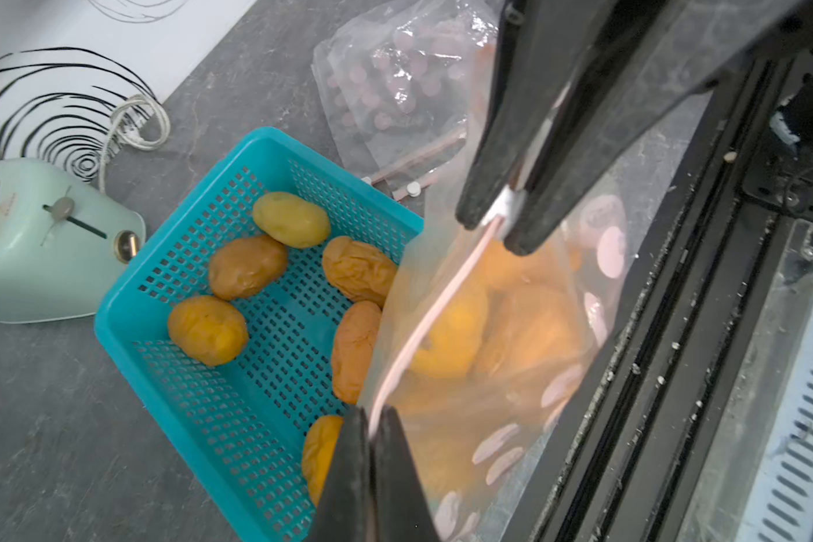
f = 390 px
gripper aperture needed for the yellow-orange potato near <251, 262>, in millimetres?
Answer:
roughly 84mm
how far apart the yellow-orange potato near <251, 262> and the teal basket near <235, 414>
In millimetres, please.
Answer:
roughly 142mm
